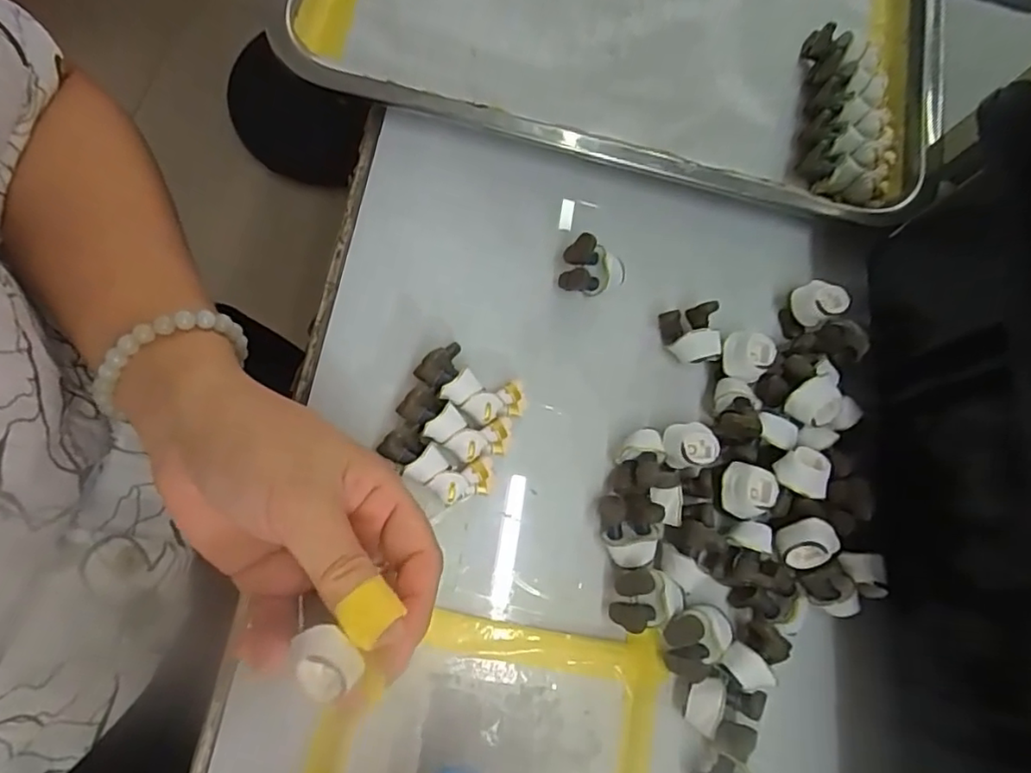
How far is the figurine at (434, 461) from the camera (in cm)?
25.1
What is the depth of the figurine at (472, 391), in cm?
26.1
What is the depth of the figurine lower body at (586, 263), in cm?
27.9
